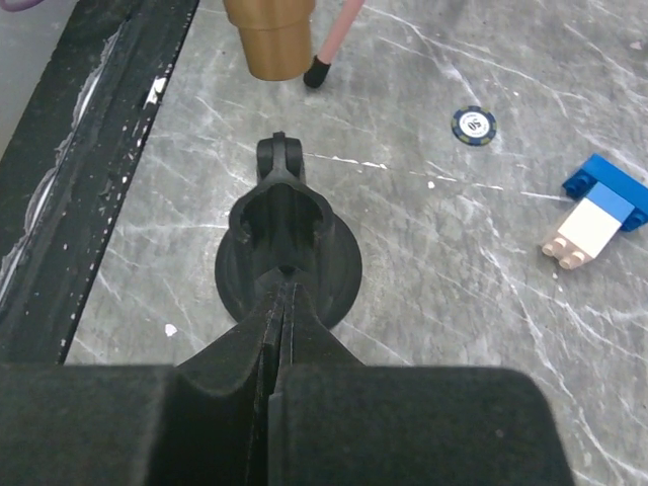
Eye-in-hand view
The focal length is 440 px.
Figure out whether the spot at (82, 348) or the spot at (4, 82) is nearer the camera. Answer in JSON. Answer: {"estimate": "spot at (82, 348)"}
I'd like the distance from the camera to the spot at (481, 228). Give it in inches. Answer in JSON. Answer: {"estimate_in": 14.5}
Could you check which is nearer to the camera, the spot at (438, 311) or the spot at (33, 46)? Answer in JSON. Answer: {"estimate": "spot at (438, 311)"}
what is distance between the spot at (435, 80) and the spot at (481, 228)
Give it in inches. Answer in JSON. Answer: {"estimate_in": 5.9}
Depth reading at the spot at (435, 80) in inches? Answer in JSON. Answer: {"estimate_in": 16.4}
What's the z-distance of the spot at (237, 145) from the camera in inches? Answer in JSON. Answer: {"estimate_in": 15.3}
